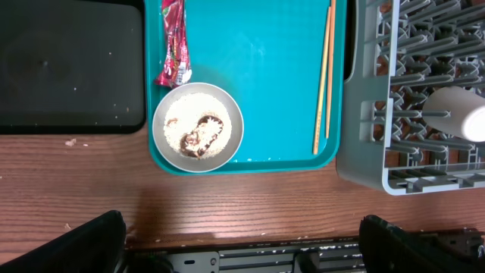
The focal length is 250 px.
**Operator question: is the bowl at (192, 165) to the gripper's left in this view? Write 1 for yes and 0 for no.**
1

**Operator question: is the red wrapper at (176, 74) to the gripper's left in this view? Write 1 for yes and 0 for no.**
1

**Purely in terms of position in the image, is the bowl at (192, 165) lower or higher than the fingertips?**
higher

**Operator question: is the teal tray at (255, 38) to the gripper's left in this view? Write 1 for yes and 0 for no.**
0

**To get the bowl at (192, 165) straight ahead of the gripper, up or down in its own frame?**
down

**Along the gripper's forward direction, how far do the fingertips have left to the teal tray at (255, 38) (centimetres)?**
33.6 cm

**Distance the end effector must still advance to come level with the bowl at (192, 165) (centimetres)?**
21.9 cm

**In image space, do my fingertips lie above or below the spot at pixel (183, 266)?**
above

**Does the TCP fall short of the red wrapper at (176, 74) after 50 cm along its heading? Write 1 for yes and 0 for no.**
0

